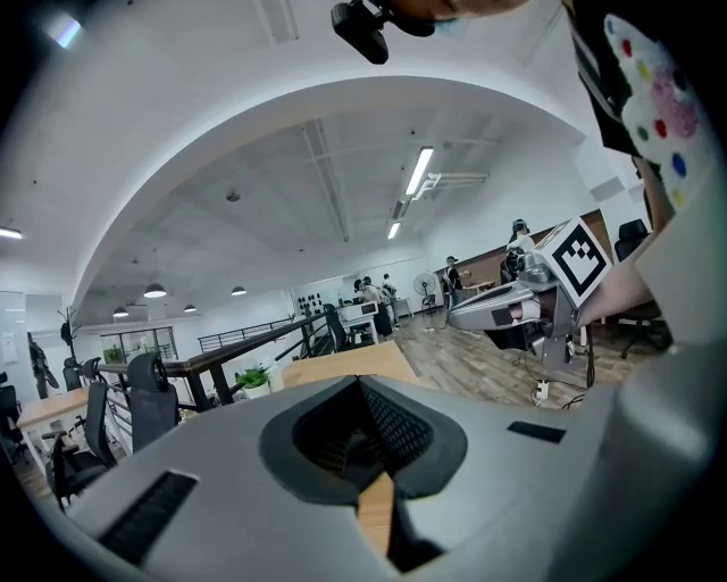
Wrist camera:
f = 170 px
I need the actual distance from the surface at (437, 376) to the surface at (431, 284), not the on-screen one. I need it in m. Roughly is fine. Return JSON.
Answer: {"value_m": 4.5}
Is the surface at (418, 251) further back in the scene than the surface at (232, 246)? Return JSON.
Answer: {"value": true}
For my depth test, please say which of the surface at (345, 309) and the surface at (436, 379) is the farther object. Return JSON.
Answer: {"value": "surface at (345, 309)"}
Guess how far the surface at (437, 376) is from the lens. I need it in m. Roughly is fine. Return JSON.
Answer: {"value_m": 1.9}
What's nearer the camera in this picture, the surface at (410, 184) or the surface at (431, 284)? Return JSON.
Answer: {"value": "surface at (410, 184)"}
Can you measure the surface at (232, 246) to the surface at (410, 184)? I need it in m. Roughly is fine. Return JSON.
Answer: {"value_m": 5.3}
